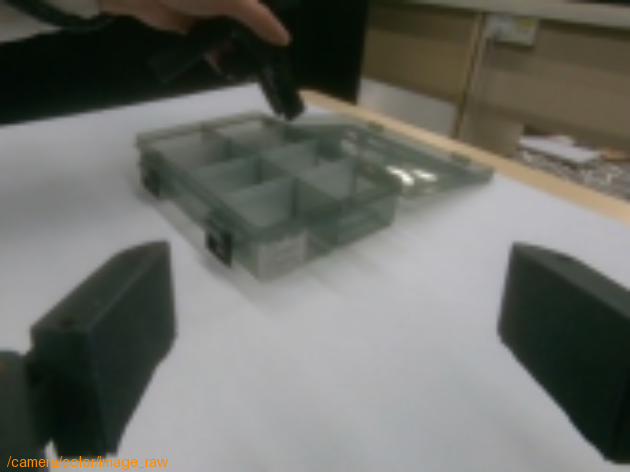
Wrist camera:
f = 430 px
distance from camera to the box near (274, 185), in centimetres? 29.9 centimeters
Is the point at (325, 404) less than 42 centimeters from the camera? yes
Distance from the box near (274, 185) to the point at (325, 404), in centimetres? 15.3 centimeters
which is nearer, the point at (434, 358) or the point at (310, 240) the point at (434, 358)
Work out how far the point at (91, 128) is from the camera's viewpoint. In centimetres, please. 47.7 centimeters
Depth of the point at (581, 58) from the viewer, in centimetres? 136.8 centimeters
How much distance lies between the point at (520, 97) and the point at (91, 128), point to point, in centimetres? 150.6 centimeters
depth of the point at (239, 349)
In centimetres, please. 22.8 centimeters
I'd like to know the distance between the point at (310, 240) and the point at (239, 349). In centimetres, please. 8.6 centimeters
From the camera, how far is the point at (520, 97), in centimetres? 155.1 centimeters
